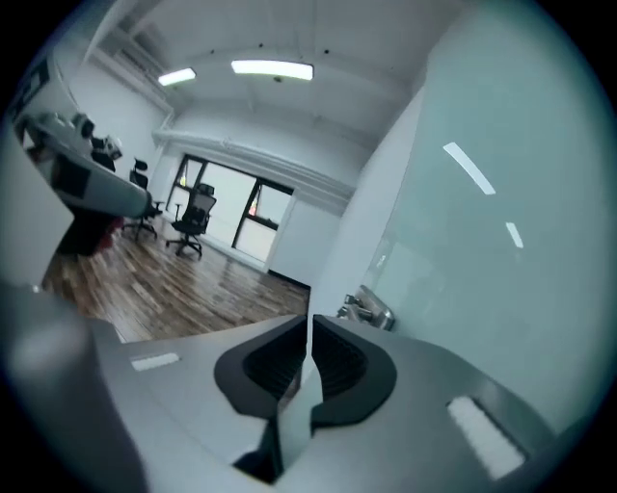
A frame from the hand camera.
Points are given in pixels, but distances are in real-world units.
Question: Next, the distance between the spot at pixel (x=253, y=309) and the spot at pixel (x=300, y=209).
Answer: 1.88 m.

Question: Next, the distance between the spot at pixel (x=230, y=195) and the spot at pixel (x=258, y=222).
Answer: 0.92 m.

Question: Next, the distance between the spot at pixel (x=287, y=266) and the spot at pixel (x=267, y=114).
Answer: 3.24 m.

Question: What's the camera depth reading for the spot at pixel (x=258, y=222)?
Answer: 2.99 m.

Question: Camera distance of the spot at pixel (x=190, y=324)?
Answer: 0.95 m.

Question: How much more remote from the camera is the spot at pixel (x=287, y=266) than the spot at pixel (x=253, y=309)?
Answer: 1.18 m.

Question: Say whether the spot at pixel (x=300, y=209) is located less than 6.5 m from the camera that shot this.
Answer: Yes.

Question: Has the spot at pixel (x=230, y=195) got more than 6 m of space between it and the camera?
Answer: No.

